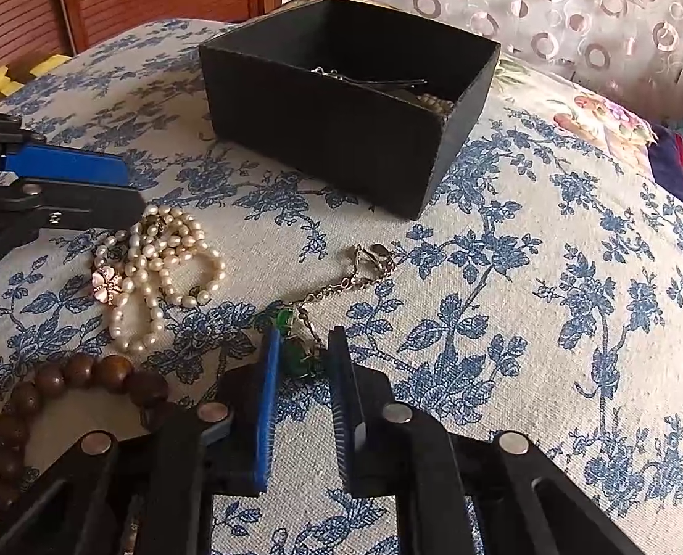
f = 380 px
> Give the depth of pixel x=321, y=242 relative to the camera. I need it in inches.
6.3 inches
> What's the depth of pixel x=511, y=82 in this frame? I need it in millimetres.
923 millimetres
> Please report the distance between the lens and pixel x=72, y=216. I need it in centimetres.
10.8 centimetres
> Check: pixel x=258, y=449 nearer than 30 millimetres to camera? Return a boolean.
false
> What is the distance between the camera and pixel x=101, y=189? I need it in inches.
4.6 inches
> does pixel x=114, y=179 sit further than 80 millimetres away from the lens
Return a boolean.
true
